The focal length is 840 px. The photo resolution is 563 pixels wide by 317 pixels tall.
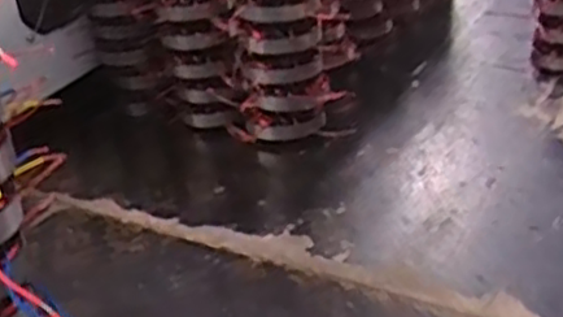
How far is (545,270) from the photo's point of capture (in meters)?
0.65

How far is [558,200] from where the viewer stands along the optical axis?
747mm

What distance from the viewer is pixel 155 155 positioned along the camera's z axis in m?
0.94

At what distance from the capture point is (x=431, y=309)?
2.068ft

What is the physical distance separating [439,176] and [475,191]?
4.6cm

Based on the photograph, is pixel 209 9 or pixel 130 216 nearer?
pixel 130 216

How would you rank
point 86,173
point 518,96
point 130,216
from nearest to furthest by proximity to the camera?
point 130,216 < point 86,173 < point 518,96

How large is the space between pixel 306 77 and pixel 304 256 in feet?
0.81

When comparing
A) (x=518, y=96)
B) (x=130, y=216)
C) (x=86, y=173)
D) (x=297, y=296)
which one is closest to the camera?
(x=297, y=296)

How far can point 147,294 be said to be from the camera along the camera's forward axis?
0.68 m

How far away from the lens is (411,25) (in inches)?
47.28

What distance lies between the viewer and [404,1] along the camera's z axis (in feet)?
3.88

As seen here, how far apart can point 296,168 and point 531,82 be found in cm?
30.4

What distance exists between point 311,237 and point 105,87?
0.36 m

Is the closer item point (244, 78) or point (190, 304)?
point (190, 304)

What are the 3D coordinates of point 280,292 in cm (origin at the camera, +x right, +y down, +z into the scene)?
(-0.1, 10.5, 66.4)

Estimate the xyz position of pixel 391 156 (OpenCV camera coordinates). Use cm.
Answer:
(11.1, -0.2, 85.4)

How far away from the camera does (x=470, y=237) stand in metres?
0.71

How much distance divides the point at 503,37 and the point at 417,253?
500 millimetres

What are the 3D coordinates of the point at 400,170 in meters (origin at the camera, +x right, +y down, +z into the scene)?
(0.116, 0.012, 0.822)

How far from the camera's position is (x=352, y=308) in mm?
639

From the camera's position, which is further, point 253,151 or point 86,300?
point 253,151

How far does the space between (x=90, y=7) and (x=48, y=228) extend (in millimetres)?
286
